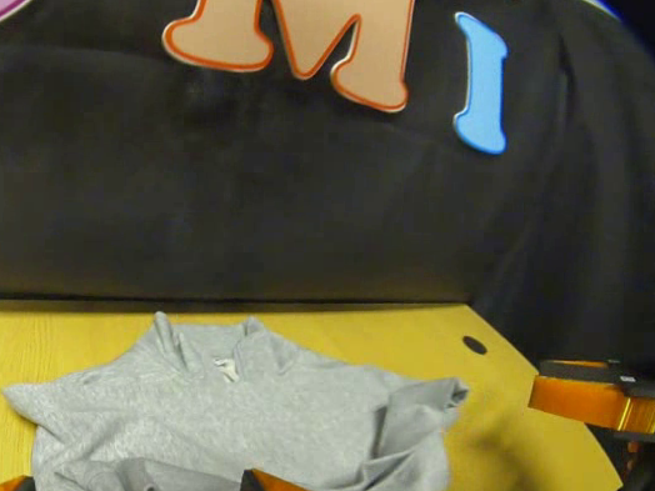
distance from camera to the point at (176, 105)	34.7 cm
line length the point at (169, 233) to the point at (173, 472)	28.0 cm
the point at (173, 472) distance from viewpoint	20.7 cm
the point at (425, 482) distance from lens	28.9 cm
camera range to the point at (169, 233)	40.1 cm
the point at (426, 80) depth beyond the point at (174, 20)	21.8 cm
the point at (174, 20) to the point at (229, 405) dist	40.7 cm
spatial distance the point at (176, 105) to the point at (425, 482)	44.6 cm
